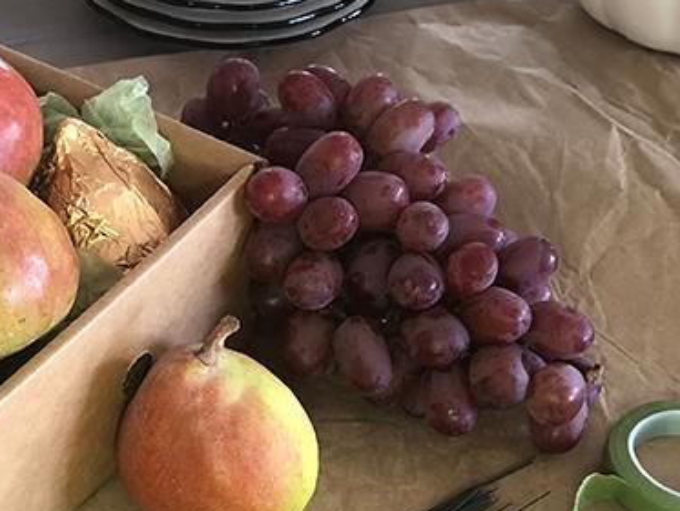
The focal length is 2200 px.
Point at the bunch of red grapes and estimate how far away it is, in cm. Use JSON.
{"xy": [398, 256], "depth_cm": 86.3}
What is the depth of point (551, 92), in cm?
103.7
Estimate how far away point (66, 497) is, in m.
0.83
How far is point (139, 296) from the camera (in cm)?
80.9
